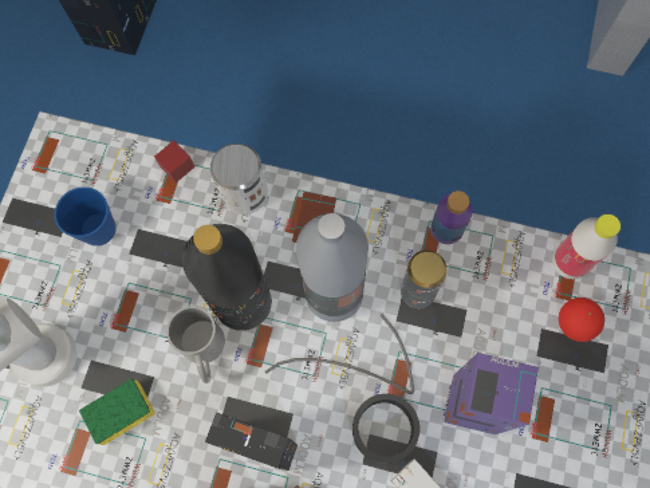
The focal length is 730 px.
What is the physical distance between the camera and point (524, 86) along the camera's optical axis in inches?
80.80

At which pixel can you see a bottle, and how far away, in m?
(452, 217), 1.043 m

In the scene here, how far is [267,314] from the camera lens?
109.6 centimetres

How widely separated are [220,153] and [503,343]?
1.645 feet

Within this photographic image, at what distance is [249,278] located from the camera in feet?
2.94

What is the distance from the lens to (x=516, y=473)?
1027 mm

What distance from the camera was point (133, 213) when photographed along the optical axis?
3.805 ft

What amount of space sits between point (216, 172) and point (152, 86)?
1.12 m

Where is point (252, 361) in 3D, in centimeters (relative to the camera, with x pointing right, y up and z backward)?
(-10.7, -17.3, -108.4)

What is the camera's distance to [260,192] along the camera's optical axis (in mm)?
1108

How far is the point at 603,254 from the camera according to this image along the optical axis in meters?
1.00

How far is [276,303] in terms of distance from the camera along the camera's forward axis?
3.642 ft

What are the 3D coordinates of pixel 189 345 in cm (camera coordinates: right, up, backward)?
(-20.1, -15.0, -109.0)

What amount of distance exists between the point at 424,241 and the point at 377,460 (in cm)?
33.9
